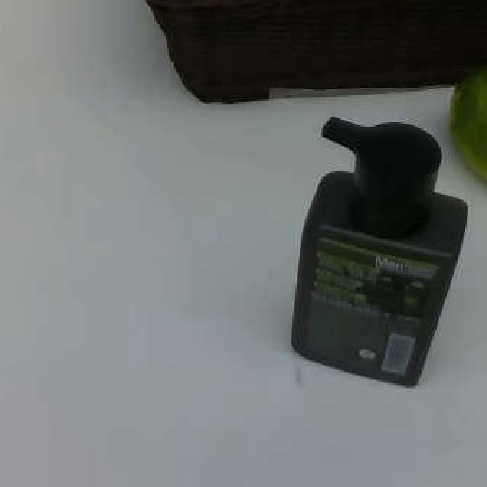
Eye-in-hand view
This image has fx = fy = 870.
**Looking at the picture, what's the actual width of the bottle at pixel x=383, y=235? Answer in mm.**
Approx. 61 mm.

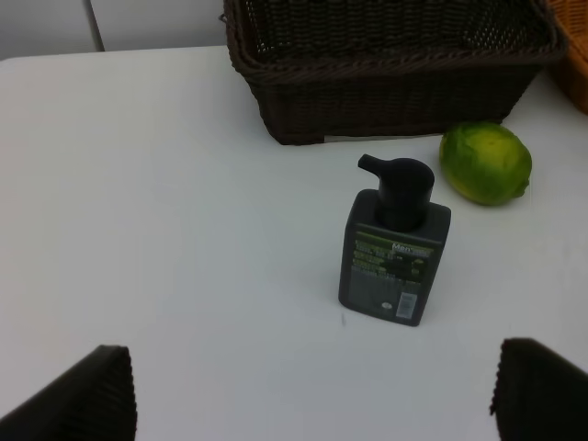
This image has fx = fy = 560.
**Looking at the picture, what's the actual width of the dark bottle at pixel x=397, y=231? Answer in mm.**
Approx. 61 mm.

